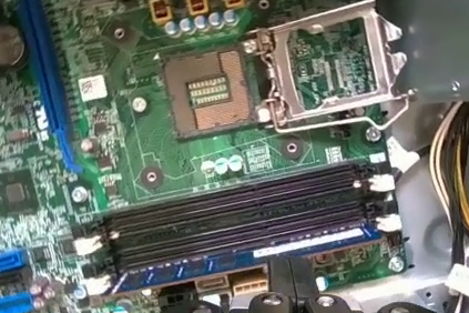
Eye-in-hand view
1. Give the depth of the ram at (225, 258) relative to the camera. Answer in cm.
Relative to the camera, the ram at (225, 258) sits at a depth of 22 centimeters.
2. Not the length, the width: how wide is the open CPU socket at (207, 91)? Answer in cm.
Measured across, the open CPU socket at (207, 91) comes to 4 centimeters.
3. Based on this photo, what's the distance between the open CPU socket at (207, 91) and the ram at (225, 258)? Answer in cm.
Going straight from the open CPU socket at (207, 91) to the ram at (225, 258) covers 9 centimeters.
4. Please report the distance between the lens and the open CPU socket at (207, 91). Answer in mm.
The open CPU socket at (207, 91) has a depth from the camera of 227 millimeters.
